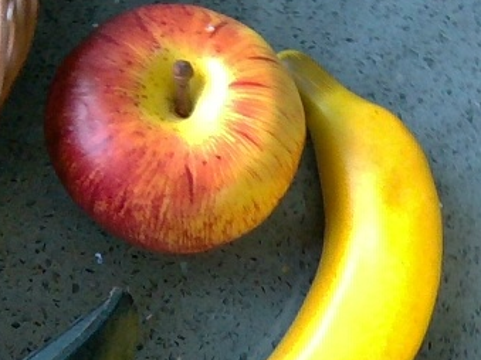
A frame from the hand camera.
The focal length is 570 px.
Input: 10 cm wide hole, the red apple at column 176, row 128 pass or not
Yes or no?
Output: Yes.
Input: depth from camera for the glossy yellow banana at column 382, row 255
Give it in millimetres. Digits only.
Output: 174
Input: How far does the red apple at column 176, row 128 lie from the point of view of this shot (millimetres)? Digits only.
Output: 147
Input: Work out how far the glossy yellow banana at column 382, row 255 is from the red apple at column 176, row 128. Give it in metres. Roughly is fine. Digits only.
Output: 0.07
